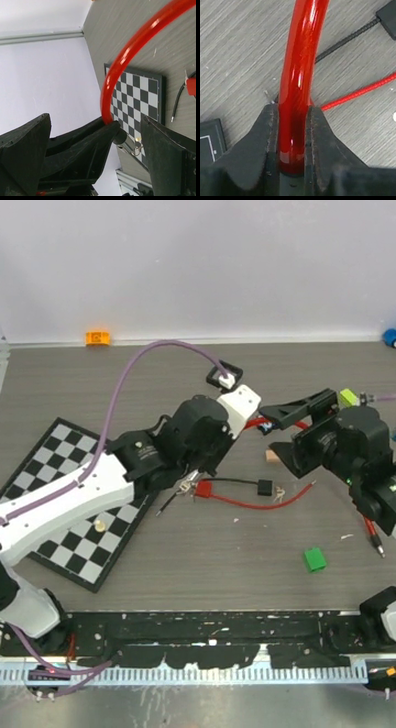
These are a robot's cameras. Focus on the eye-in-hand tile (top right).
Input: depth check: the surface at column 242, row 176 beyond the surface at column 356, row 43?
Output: No.
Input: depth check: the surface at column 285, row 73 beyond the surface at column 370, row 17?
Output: No.
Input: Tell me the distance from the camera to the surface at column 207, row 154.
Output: 35.6 cm.
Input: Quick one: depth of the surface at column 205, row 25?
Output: 37.6 cm.
